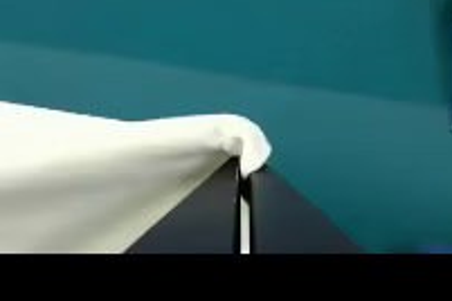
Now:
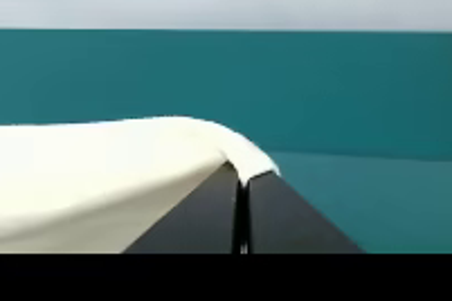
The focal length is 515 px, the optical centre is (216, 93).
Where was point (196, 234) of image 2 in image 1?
on the gripper
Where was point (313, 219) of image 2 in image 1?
on the gripper
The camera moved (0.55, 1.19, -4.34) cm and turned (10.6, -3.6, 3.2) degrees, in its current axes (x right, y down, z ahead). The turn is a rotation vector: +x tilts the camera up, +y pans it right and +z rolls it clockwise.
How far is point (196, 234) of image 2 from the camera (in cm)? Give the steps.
Same point in image 1: it moves with the camera, so can't triangulate
Estimated depth ≈ 11.2 cm
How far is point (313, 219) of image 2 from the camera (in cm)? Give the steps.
Same point in image 1: it moves with the camera, so can't triangulate
Estimated depth ≈ 12.4 cm
